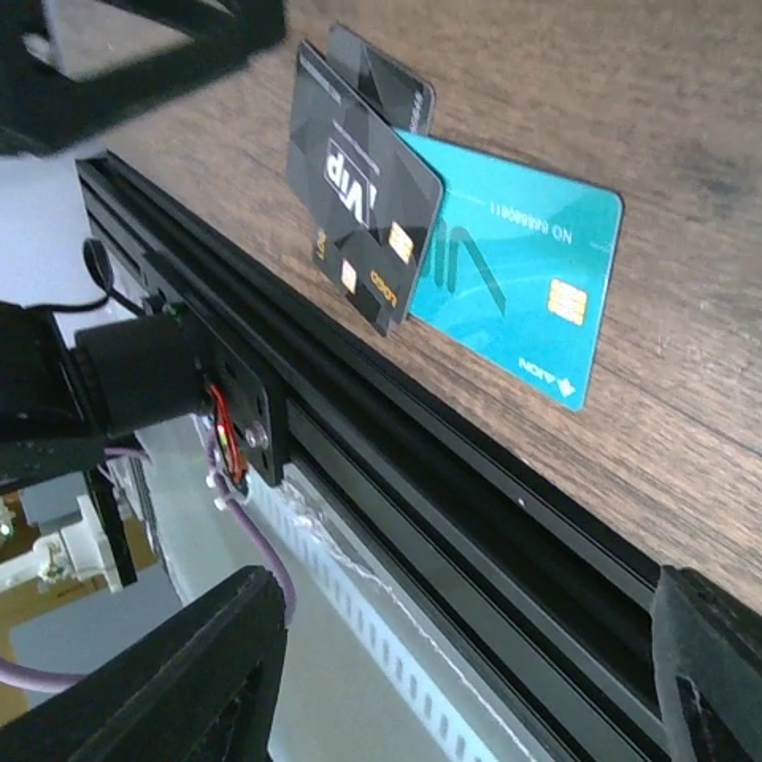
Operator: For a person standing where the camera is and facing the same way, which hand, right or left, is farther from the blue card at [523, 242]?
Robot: Left
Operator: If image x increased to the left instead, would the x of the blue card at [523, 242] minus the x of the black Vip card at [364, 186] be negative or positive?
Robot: Negative
